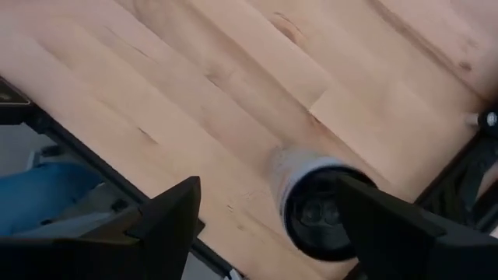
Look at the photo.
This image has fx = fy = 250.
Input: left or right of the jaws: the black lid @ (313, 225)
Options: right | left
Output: right
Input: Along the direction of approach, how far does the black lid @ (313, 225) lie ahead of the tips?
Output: 0.013 m
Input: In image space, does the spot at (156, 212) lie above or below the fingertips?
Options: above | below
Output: below
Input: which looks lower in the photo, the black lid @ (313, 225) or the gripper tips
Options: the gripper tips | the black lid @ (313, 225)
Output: the black lid @ (313, 225)
